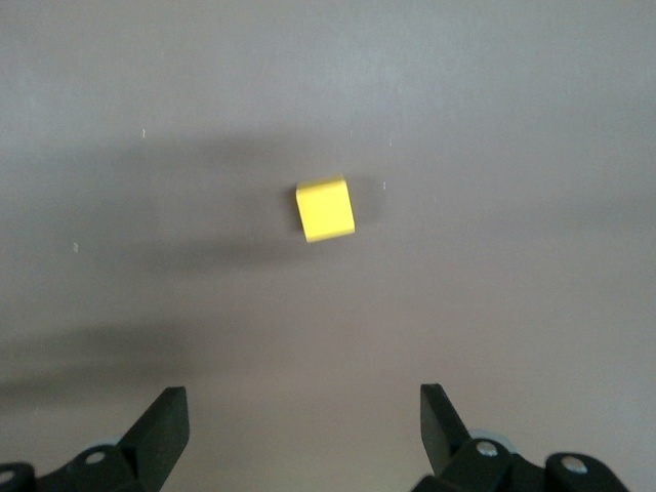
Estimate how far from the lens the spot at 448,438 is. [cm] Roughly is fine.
11 cm, roughly.

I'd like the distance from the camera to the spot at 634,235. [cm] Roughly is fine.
46 cm.

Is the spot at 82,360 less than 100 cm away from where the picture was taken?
Yes.

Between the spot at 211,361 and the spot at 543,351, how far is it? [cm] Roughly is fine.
Best guess: 42 cm.

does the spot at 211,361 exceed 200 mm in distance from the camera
Yes.

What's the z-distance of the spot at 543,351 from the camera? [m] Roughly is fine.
Around 0.50 m.

